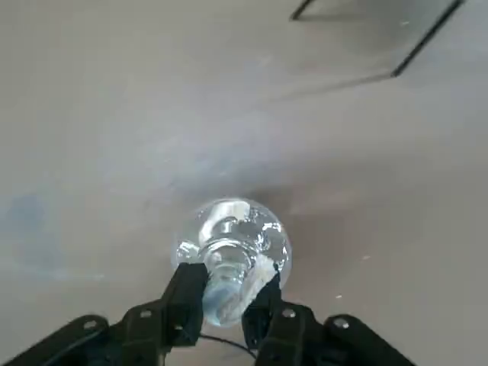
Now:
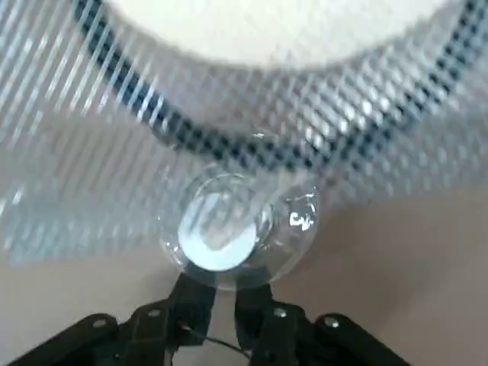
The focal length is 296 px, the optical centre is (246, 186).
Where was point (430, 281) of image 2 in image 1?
[416, 155]
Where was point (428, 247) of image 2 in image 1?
[422, 135]
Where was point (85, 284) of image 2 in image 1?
[212, 89]
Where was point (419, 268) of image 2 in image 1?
[413, 145]
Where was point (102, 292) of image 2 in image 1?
[221, 97]
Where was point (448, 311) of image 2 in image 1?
[420, 176]
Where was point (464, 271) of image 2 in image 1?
[436, 156]
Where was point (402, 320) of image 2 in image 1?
[392, 173]
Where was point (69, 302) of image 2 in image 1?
[197, 97]
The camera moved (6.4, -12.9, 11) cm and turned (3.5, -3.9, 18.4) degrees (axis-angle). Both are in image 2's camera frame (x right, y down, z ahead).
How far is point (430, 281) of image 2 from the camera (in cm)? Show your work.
In image 1: (416, 155)
Lens distortion: small
With the camera's turn undone = (416, 155) rotated by (-3.5, 3.9, -18.4) degrees = (425, 115)
Disparity in y = 115 - 281 = -166 px
Pixels from centre = 115 - 186 = -71 px
Depth = (focal length * move down - pixels from centre * move ahead) / disparity = (296 * (-12.9) - (-71) * 11) / (-166) = (-3818.4 - (-781)) / (-166) = -3037.4 / (-166) = 18.3 cm
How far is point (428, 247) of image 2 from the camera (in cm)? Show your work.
In image 1: (422, 135)
Lens distortion: small
With the camera's turn undone = (422, 135) rotated by (-3.5, 3.9, -18.4) degrees = (424, 94)
Disparity in y = 94 - 247 = -153 px
Pixels from centre = 94 - 186 = -92 px
Depth = (focal length * move down - pixels from centre * move ahead) / disparity = (296 * (-12.9) - (-92) * 11) / (-153) = (-3818.4 - (-1012)) / (-153) = -2806.4 / (-153) = 18.3 cm
